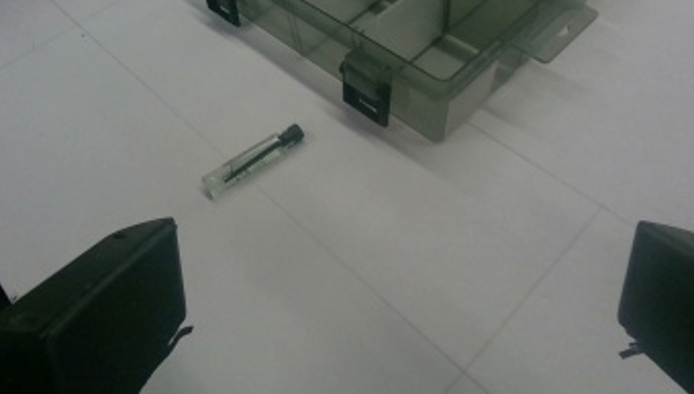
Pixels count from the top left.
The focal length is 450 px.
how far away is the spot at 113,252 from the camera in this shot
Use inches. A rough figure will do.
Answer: It's 3 inches away.
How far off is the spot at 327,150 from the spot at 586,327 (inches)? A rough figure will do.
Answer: Straight line: 5 inches.
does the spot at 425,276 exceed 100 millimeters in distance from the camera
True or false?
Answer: True
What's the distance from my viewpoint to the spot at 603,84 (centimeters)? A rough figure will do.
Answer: That's 22 centimeters.
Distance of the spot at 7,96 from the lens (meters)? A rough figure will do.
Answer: Close to 0.26 meters.
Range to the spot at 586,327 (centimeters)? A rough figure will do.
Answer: About 16 centimeters from the camera.
